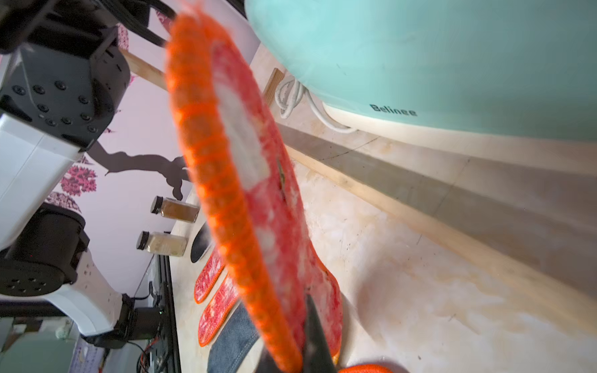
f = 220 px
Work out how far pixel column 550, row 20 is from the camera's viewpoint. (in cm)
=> 8.1 cm.
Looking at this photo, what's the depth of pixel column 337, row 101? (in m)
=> 0.248 m.
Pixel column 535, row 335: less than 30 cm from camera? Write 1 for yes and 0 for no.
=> 1
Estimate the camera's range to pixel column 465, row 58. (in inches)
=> 4.4 in.
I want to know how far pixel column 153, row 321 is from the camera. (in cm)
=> 51.3 cm.
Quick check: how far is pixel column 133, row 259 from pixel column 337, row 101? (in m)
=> 0.874 m.
